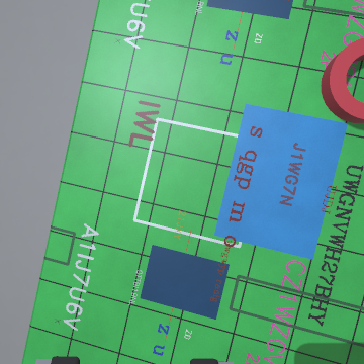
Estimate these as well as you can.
**Question:** How far away does point (348, 34) sit from the point where this was shot? Give it in cm.
**Answer:** 27.9

**Question:** How much distance separates the camera from point (1, 191)? Give it in cm.
**Answer:** 119.0

**Question:** depth from camera for point (155, 113)
Give it in cm.
**Answer:** 28.7

**Question:** Where along the depth axis is point (331, 255), counting from the camera? Give it in cm.
**Answer:** 28.3

